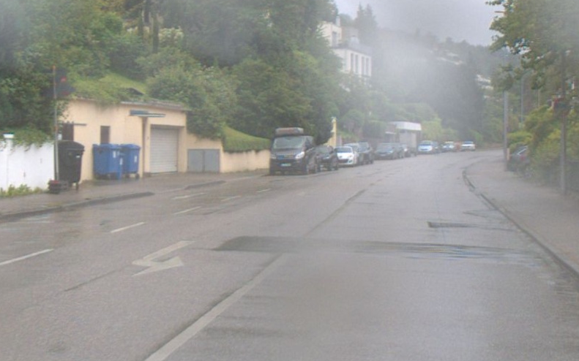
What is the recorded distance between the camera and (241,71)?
73.5 m

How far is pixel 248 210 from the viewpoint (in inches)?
1026

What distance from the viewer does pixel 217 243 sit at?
17064 mm

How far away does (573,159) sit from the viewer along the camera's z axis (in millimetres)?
36521

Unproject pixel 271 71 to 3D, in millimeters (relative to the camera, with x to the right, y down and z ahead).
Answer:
(-1143, -6433, 72663)

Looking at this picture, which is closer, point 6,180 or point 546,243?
point 546,243

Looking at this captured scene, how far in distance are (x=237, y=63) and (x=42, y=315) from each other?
67.8 m

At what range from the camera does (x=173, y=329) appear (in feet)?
30.9

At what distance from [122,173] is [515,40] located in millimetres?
21059

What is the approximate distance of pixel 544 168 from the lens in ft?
141

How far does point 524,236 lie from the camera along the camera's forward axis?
20752mm

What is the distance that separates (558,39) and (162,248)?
17.1 meters

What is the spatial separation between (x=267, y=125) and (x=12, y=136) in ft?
136

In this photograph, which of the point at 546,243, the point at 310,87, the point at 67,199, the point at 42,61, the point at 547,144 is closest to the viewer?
the point at 546,243

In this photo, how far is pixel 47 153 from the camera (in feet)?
113

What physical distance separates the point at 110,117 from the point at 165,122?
6.96 meters

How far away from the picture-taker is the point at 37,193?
109 ft

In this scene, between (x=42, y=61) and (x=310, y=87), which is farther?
(x=310, y=87)

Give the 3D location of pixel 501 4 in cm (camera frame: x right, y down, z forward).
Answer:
(521, -417, 2940)

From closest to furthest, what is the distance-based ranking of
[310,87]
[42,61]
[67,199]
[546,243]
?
1. [546,243]
2. [67,199]
3. [42,61]
4. [310,87]

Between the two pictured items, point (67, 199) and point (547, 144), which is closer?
point (67, 199)

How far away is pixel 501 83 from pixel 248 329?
66.4 feet

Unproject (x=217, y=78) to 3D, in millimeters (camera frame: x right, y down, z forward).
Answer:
(-3938, -5275, 63896)
